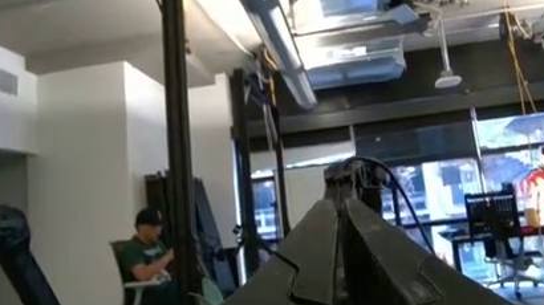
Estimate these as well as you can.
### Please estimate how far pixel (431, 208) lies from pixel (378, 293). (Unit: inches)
About 176.7in apart.

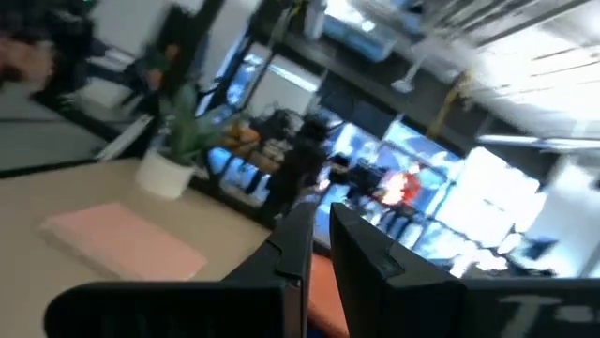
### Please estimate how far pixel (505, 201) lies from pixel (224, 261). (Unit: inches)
About 141.8in apart.

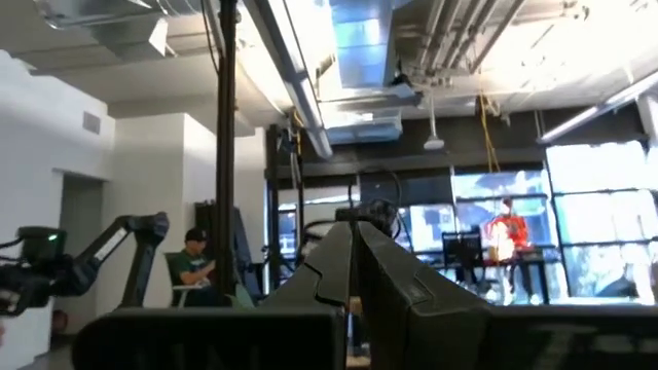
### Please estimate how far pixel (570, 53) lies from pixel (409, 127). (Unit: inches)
About 76.8in apart.

